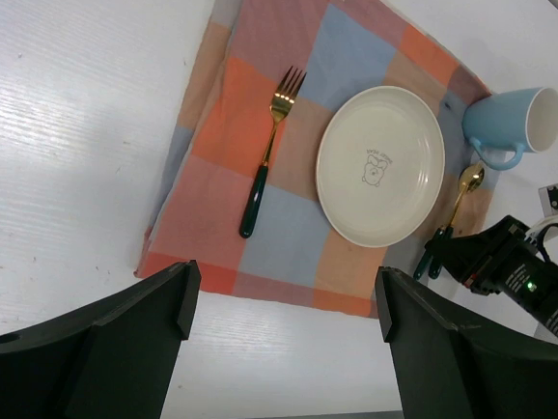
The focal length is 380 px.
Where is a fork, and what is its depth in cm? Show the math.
Location: (286, 93)
Edge pixels: (239, 233), (295, 68)
Apparent size = √((295 - 239)² + (233 - 68)²) = 174 px
True size ≈ 18.8 cm
Depth = focal length · true size / apparent size = 380 · 18.8 / 174 = 41.1 cm
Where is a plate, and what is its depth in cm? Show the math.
Location: (380, 155)
Edge pixels: (380, 87), (380, 246)
Apparent size = 246 - 87 = 159 px
True size ≈ 20.0 cm
Depth = focal length · true size / apparent size = 380 · 20.0 / 159 = 47.8 cm
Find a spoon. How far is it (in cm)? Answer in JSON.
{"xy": [472, 177], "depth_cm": 56.2}
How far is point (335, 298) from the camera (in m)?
0.505
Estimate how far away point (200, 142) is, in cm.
37.1
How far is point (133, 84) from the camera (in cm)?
34.8
